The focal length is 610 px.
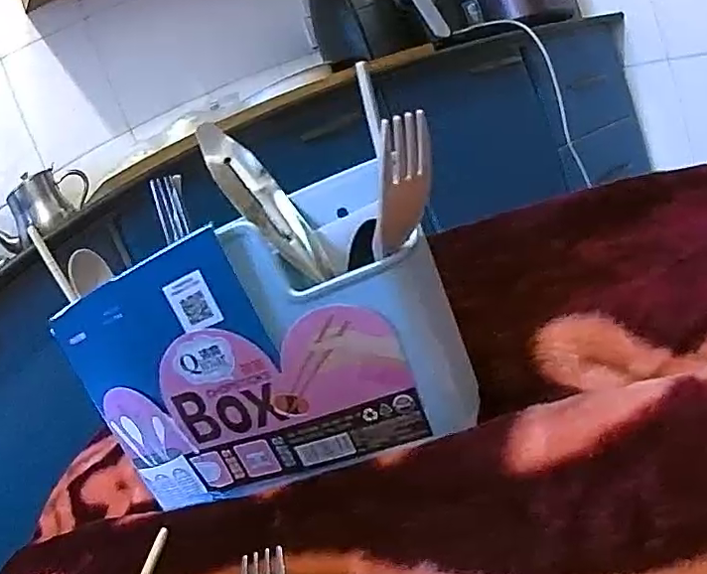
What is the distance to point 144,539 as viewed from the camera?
0.929 ft

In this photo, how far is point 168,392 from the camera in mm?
270

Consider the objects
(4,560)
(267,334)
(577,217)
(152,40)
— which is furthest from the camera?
(152,40)

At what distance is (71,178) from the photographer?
1.089m

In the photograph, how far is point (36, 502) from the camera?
64.5cm

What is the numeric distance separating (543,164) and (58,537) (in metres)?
1.098

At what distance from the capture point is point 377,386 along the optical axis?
0.247 metres

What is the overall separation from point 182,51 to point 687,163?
1.239 m

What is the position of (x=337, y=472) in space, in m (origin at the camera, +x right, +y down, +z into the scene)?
(-0.008, 0.079, 0.255)

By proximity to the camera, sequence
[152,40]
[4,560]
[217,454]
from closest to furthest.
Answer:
[217,454] < [4,560] < [152,40]

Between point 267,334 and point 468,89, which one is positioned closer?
point 267,334

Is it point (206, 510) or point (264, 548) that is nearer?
point (264, 548)

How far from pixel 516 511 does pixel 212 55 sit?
137.3 centimetres

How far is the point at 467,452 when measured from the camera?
222 millimetres

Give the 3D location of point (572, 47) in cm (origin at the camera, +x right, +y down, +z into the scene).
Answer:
(44.4, -57.0, 125.4)

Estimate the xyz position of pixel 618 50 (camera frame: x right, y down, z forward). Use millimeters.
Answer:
(607, -639, 1371)

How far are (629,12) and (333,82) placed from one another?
2.910 feet

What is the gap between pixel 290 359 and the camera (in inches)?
9.80

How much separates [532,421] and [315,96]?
756mm

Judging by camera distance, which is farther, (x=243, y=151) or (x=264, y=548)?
(x=243, y=151)

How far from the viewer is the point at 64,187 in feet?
3.543

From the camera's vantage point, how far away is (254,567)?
0.213 meters

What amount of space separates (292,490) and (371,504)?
0.052 m
